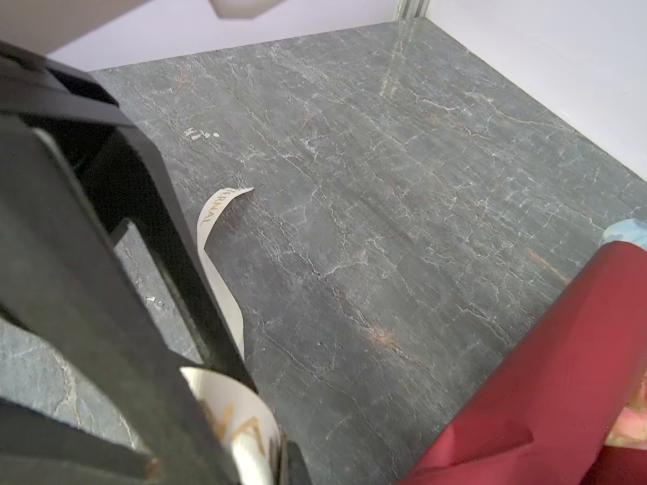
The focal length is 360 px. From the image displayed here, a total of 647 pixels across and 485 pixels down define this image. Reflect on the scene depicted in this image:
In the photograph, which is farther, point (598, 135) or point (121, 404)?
point (598, 135)

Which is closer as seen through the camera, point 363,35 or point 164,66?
point 164,66

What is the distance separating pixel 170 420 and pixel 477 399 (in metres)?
0.183

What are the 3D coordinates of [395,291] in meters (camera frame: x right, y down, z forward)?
(0.055, 0.037, 0.299)

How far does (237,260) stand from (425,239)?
167mm

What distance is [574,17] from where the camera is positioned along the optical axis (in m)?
0.483

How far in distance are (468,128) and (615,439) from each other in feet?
1.106

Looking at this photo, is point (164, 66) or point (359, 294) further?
point (164, 66)

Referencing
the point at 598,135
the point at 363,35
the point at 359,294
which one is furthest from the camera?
the point at 363,35

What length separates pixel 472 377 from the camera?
0.879ft

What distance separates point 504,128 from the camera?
464 millimetres

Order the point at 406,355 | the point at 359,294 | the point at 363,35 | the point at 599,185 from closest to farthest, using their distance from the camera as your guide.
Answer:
1. the point at 406,355
2. the point at 359,294
3. the point at 599,185
4. the point at 363,35

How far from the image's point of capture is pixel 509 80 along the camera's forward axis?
535 mm

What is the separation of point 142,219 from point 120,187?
1.0cm

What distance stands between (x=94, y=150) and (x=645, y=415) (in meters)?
0.274

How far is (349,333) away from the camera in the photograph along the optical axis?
270mm

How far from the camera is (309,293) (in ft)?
0.931

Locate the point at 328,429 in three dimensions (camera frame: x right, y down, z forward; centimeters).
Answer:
(0.2, 11.1, 22.8)

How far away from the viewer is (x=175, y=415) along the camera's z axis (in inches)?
2.50

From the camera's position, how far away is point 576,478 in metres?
0.158

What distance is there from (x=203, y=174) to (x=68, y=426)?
297mm

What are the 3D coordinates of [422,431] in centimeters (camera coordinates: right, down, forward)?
(6.2, 11.4, 24.0)

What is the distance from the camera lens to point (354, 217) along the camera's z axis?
0.340 meters
